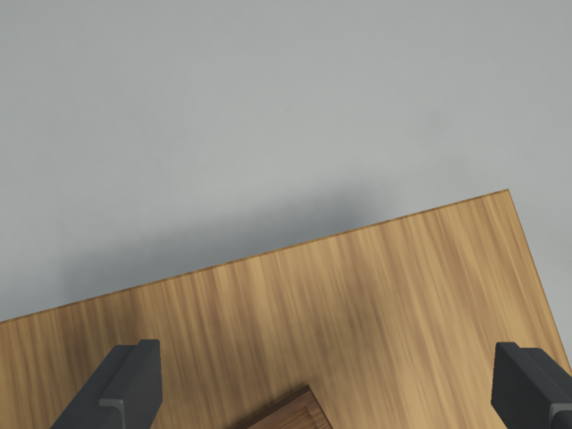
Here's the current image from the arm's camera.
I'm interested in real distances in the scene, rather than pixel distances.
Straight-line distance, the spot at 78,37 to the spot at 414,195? The direct distance between the spot at 78,37 and the spot at 414,195 works out to 79.7 centimetres.
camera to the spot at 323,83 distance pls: The spot at 323,83 sits 107.7 centimetres from the camera.
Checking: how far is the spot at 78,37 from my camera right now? The spot at 78,37 is at a depth of 110.5 centimetres.
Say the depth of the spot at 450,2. The range from the camera to the spot at 450,2 is 110.5 centimetres.
